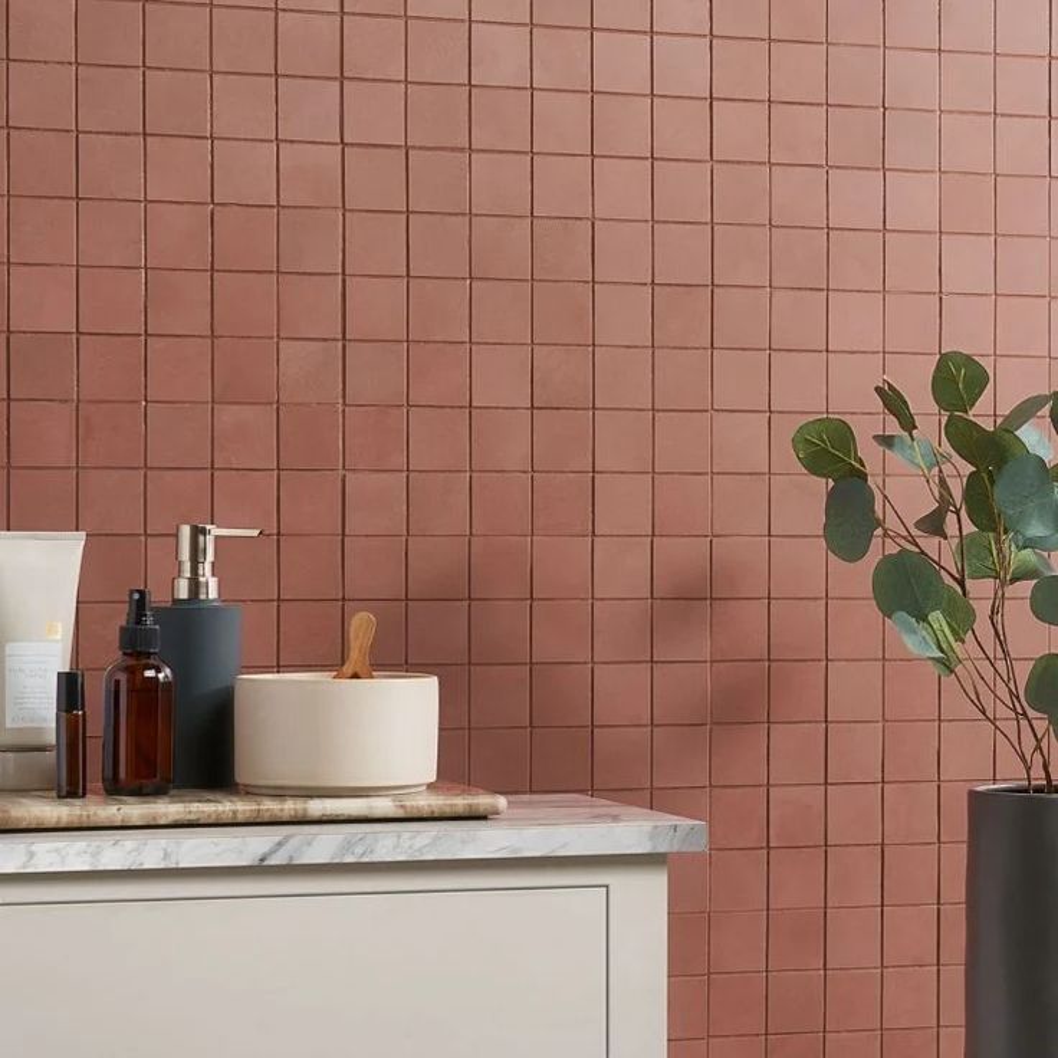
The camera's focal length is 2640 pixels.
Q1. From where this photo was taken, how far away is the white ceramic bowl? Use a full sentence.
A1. The white ceramic bowl is at a depth of 5.7 feet.

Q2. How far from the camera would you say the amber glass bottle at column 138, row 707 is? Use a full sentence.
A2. Along the camera's viewing axis, the amber glass bottle at column 138, row 707 is 5.8 feet out.

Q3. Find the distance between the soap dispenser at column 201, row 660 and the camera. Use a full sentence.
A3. The image puts the soap dispenser at column 201, row 660 at a depth of 5.9 feet.

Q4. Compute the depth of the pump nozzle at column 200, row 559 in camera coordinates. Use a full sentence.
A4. The image puts the pump nozzle at column 200, row 559 at a depth of 6.0 feet.

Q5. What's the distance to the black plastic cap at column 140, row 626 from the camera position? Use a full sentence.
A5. From the viewpoint of this photo, the black plastic cap at column 140, row 626 is 5.7 feet away.

